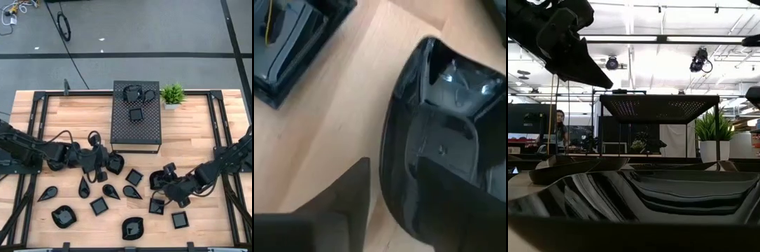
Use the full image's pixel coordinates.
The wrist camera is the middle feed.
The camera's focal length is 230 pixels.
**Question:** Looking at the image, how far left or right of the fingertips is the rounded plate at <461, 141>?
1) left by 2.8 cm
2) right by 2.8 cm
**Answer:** 2)

